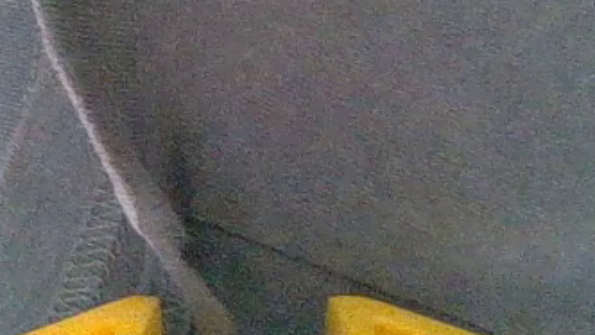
Compute the up-down displacement of the grey cloth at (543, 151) from the gripper's pointing axis in the gripper's frame.
A: down: 2.0 centimeters B: up: 2.0 centimeters
Answer: B
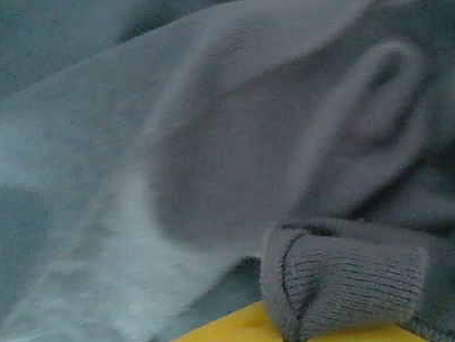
Compute the up-down displacement of the cloth at (398, 138) from the gripper's pointing axis in the gripper's frame.
Answer: up: 1.8 centimeters
